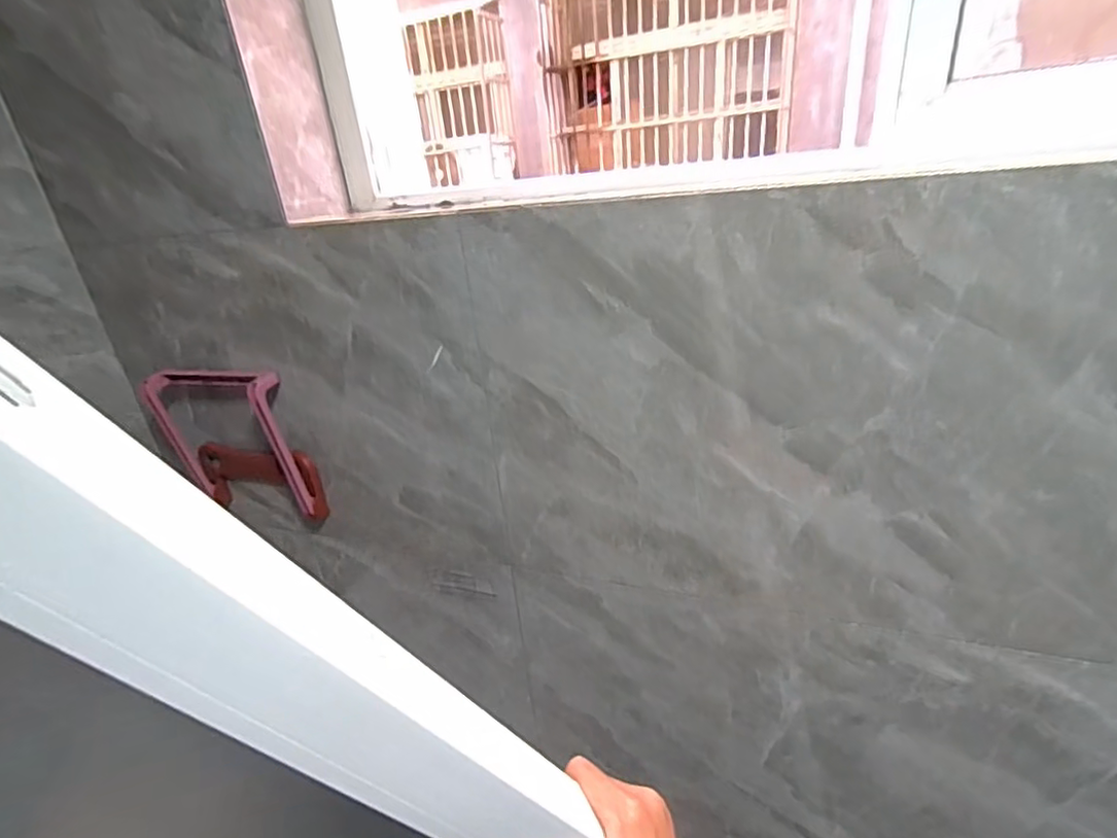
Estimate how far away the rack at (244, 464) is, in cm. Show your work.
Opposite edges: (143, 382), (322, 525)
True span ≈ 31.4 cm
Span in the image = √((322 − 143)² + (525 − 382)²) = 229 px
Focal length ≈ 610 px
Depth = focal length × true span ÷ span in the image = 610 × 31.4 ÷ 229 = 83.6 cm
